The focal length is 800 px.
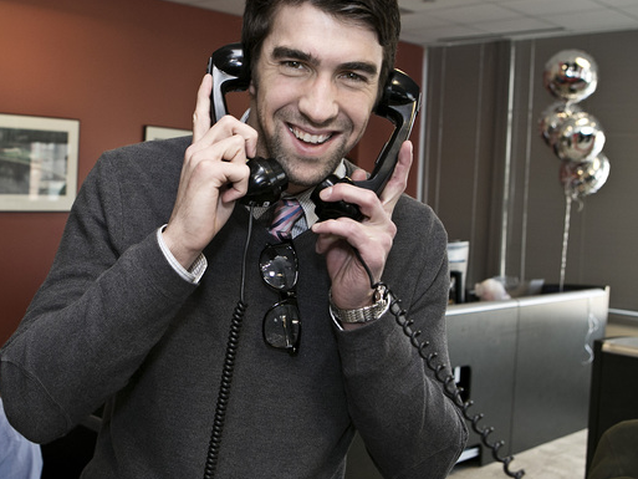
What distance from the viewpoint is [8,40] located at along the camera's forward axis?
5.38 meters

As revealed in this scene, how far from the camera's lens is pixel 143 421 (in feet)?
3.45

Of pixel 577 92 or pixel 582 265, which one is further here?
pixel 582 265

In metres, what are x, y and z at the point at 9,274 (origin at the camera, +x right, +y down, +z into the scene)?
(-2.13, 0.24, 5.49)

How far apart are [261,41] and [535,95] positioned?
673 centimetres

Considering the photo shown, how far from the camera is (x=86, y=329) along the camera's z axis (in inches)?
36.0

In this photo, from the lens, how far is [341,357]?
1.03 meters

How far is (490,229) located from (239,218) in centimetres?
679

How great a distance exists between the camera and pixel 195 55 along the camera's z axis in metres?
6.50

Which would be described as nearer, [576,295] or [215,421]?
[215,421]

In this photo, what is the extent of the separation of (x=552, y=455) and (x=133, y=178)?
176 inches

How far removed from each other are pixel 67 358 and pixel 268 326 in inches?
10.4

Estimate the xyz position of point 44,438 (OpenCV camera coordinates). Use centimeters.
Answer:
(-33, 24, 97)

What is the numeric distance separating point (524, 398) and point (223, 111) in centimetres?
427

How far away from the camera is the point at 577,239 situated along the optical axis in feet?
23.2

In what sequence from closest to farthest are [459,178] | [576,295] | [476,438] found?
1. [476,438]
2. [576,295]
3. [459,178]

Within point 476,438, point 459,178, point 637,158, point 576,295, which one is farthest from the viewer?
point 459,178

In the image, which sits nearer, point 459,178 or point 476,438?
point 476,438

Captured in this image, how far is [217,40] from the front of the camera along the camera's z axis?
6.64 meters

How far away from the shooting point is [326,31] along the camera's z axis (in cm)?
104

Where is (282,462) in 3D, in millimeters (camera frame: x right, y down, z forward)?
(-47, 293, 1055)

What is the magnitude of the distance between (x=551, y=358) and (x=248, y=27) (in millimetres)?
4478

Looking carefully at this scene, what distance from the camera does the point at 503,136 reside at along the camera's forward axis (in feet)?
25.0
